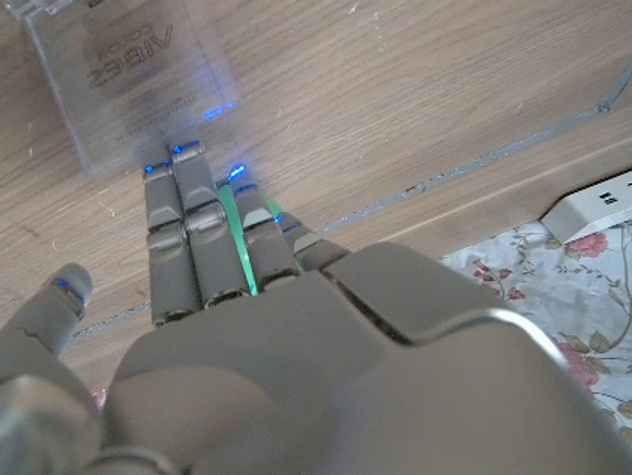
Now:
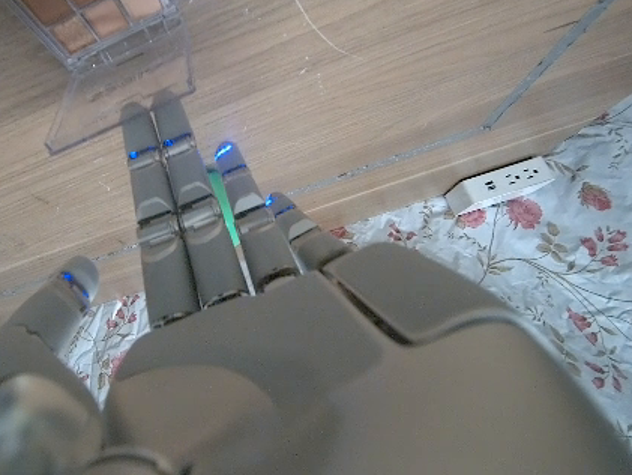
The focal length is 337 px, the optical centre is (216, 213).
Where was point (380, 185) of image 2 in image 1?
[459, 205]
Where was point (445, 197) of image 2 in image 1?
[541, 222]
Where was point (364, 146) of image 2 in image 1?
[438, 142]
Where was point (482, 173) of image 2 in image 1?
[593, 184]
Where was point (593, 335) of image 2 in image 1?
out of view
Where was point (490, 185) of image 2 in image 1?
[607, 198]
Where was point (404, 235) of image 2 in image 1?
[496, 273]
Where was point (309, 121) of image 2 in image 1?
[365, 99]
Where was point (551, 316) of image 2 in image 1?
out of view
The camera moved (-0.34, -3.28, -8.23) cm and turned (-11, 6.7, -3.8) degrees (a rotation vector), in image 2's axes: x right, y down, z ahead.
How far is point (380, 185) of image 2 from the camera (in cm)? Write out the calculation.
In image 1: (459, 205)
Lens distortion: small
Without the rotation = (459, 205) rotated by (11, -6.7, 3.8) degrees = (409, 156)
Shift in x = 409 - 380 = 29 px
Pixels from centre = 409 - 216 = 193 px
Depth = (focal length × move right - pixels from centre × move ahead) / shift = (337 × (-0.34) - 193 × (-8.23)) / 29 = (-114.58 - (-1588.39)) / 29 = 1473.81 / 29 = 50.8 cm
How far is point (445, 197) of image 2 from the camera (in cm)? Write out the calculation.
In image 1: (541, 222)
Lens distortion: small
Without the rotation = (541, 222) rotated by (11, -6.7, 3.8) degrees = (475, 178)
Shift in x = 475 - 445 = 30 px
Pixels from centre = 475 - 216 = 259 px
Depth = (focal length × move right - pixels from centre × move ahead) / shift = (337 × (-0.34) - 259 × (-8.23)) / 30 = (-114.58 - (-2131.57)) / 30 = 2016.99 / 30 = 67.2 cm
